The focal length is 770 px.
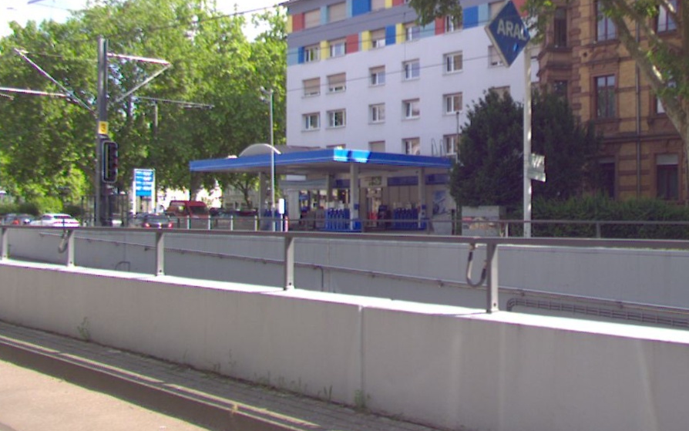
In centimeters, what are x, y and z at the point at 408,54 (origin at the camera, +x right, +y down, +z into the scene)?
(482, -1149, 5609)

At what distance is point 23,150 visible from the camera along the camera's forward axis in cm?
6807

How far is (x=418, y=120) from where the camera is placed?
5537cm

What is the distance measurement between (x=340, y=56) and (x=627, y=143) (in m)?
33.4

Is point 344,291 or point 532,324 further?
point 344,291

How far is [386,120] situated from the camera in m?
57.9

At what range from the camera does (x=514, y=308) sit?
45.4 feet

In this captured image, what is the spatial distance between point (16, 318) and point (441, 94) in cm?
4611

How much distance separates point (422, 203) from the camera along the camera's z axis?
179 ft

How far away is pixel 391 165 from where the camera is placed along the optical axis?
1910 inches

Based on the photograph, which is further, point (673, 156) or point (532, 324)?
point (673, 156)

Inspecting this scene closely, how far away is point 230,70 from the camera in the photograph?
234 ft

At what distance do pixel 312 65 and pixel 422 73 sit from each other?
12.7m

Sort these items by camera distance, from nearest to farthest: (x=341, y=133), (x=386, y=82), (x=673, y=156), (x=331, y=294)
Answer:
(x=331, y=294) → (x=673, y=156) → (x=386, y=82) → (x=341, y=133)

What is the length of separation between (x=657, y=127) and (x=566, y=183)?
5.95m

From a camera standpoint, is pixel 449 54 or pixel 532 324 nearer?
pixel 532 324

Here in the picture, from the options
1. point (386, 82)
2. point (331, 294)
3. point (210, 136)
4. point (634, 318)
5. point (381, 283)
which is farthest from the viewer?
point (210, 136)

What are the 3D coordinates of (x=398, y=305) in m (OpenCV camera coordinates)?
(1.17, 1.83, 16.14)

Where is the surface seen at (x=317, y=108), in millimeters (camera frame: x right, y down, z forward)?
(-2101, -8574, 64164)

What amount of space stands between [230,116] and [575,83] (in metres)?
43.7

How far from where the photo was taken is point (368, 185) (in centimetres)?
5931

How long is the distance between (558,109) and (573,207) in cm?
487

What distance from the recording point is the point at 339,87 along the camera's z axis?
62.4 metres
